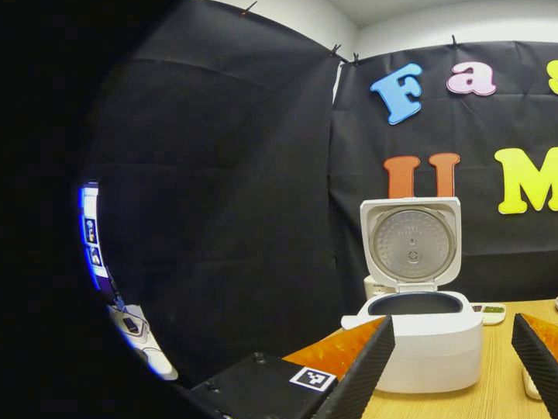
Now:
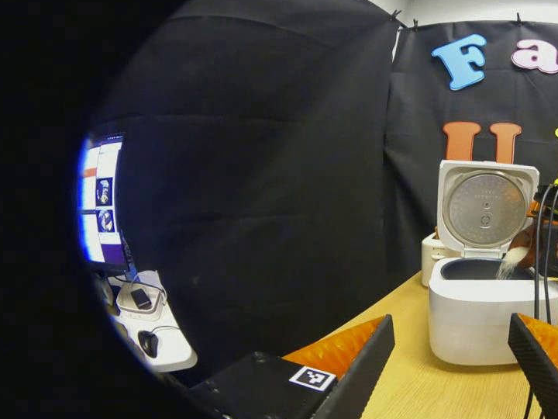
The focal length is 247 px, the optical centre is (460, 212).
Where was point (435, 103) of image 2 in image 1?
[375, 139]
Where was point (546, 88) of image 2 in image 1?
[483, 111]
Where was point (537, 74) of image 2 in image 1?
[473, 97]
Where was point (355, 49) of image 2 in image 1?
[296, 90]
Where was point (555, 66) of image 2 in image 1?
[490, 87]
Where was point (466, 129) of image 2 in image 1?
[405, 163]
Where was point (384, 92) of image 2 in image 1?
[327, 132]
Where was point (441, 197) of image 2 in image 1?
[366, 236]
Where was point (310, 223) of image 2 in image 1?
[265, 265]
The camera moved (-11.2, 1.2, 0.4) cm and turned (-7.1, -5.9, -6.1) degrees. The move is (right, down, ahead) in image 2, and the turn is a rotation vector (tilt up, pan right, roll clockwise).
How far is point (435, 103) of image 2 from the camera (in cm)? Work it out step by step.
Same point in image 1: (375, 139)
Lens distortion: too large to triangulate
Estimated depth ≈ 92.6 cm
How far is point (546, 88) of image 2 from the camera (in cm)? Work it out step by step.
Same point in image 1: (483, 111)
Lens distortion: too large to triangulate
Estimated depth ≈ 83.6 cm
